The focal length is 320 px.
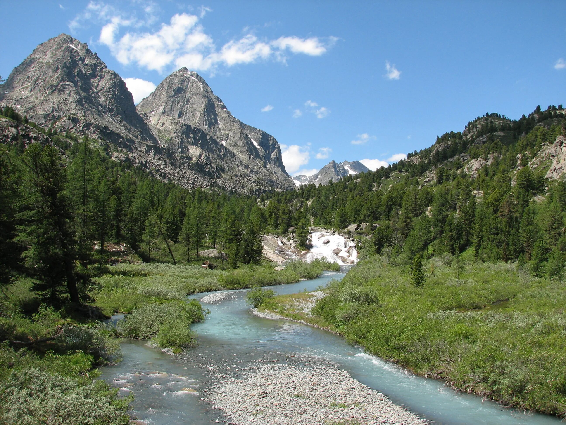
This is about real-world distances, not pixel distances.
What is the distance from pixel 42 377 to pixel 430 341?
763 inches

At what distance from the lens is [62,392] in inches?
437

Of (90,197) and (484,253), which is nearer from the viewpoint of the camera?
(90,197)

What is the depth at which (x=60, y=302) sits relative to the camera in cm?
2445

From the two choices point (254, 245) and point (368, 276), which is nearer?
point (368, 276)

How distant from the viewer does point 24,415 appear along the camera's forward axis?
9.23 meters

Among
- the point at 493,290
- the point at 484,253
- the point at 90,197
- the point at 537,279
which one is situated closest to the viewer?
the point at 493,290

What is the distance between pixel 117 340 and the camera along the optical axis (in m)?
20.5

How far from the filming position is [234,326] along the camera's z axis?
29.2 m

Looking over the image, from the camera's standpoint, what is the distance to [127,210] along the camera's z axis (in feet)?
251

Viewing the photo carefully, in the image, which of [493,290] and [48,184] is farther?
[493,290]

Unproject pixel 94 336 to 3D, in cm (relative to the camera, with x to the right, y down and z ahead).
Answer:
(-1079, 712, 1847)

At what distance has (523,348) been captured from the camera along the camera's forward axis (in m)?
16.8

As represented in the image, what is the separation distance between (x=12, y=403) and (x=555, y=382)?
2021 centimetres

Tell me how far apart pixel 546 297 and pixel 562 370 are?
24384 mm

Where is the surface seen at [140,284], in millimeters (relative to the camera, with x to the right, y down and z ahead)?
(-18248, 9187, 41125)

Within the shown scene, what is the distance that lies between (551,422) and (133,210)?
3108 inches

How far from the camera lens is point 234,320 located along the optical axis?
3173 cm

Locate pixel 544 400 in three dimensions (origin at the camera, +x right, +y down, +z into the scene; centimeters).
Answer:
(1111, 801, 1371)

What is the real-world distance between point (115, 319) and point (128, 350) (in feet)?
30.1

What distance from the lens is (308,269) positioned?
232 feet

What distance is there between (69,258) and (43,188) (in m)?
5.49

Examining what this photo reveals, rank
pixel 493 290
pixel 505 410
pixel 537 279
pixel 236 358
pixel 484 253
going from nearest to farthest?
pixel 505 410 < pixel 236 358 < pixel 493 290 < pixel 537 279 < pixel 484 253
